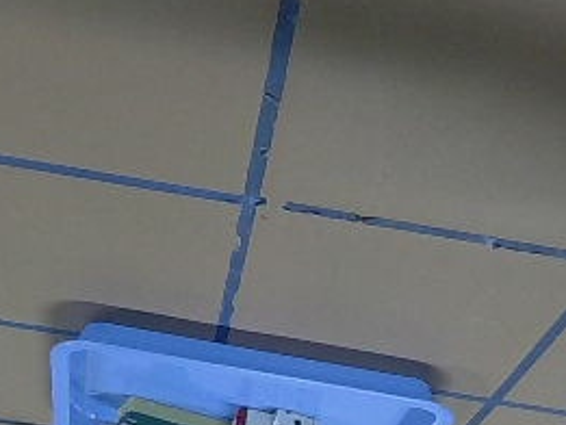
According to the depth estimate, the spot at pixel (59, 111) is 23 inches from the camera.
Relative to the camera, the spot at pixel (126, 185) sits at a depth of 25 inches.
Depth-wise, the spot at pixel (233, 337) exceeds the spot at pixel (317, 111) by 10 inches.
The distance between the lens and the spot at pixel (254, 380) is 34 inches.
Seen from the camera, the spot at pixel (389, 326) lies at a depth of 30 inches.
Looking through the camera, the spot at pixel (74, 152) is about 24 inches away.
